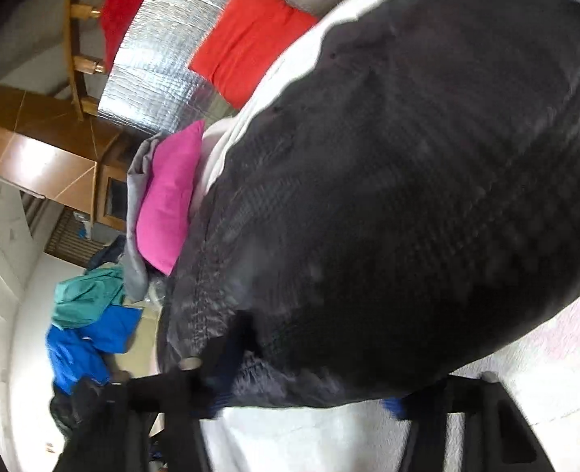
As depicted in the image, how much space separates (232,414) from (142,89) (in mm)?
1122

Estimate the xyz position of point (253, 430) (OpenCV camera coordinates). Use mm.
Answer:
(-33, 161, 161)

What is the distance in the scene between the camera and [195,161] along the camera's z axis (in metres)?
0.54

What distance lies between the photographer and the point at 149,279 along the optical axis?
29.00 inches

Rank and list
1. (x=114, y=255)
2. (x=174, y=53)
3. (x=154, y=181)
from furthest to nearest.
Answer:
(x=114, y=255)
(x=174, y=53)
(x=154, y=181)

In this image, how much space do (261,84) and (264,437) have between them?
2.146 ft

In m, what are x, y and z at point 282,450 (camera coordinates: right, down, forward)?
(-0.007, 0.151, 0.128)

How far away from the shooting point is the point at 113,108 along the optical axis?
783 millimetres

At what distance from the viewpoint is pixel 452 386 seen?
5.7 cm

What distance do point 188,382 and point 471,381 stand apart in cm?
9.5

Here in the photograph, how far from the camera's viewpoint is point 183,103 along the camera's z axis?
2.877ft

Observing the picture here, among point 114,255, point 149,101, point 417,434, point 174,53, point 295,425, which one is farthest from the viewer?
point 114,255

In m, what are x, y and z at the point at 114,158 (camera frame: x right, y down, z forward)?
(-0.759, -0.342, 0.842)

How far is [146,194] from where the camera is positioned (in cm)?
54.0

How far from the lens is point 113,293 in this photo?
0.76 m

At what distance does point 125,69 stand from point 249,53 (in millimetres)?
559

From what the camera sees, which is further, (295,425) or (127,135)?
(127,135)

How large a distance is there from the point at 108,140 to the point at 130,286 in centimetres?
68.2

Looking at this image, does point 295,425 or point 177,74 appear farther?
point 177,74

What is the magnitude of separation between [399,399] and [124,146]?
4.068 ft

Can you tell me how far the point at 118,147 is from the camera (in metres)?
0.87

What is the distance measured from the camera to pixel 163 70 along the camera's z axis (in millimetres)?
734

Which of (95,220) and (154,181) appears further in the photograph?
(95,220)
